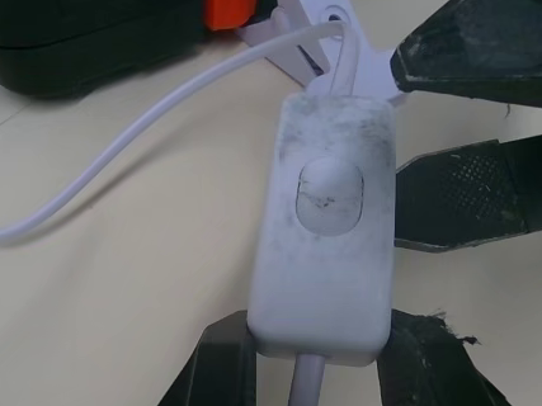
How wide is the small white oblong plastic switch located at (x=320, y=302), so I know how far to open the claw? 2.3 cm
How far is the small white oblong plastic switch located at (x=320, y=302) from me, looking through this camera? 8.3 cm
